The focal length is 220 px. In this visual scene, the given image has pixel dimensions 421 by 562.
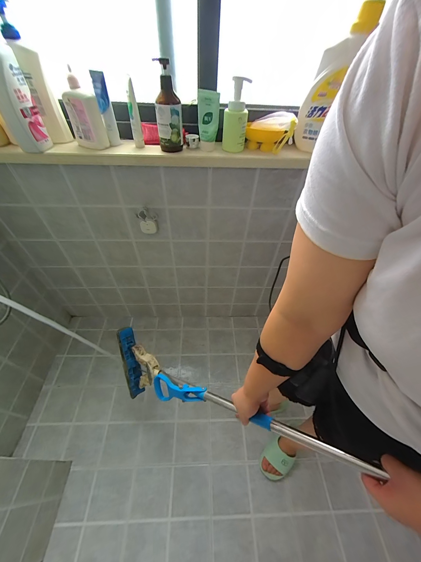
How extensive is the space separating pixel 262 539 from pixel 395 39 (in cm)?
118.9

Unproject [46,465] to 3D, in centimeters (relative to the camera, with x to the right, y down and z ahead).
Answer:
(-54.6, 61.2, 72.1)

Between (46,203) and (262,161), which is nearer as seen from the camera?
(262,161)

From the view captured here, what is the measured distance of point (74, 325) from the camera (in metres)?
1.219

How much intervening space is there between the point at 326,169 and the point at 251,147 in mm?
571

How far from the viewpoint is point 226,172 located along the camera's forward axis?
0.656 metres

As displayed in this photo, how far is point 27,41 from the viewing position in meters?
0.518

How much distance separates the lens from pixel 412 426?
25.4 cm

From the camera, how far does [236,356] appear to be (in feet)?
3.756

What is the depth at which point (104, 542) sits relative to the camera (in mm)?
732

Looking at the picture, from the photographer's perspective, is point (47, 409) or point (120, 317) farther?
point (120, 317)

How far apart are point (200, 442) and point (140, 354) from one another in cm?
48.5

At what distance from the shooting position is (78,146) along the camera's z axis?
621 millimetres

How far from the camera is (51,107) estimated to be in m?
0.582

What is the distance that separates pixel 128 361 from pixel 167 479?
0.480 meters

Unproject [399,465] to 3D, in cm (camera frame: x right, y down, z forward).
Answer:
(26.9, 26.3, 30.8)

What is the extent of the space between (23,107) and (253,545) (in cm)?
144.0

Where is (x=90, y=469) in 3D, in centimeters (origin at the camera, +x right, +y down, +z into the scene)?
(-47.1, 73.7, 84.6)

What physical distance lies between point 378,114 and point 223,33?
0.662 m

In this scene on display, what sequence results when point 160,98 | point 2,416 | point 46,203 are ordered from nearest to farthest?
point 160,98 < point 46,203 < point 2,416

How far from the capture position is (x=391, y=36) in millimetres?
125

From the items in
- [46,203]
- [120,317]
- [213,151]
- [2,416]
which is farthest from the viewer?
[120,317]

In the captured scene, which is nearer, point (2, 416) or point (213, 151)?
point (213, 151)
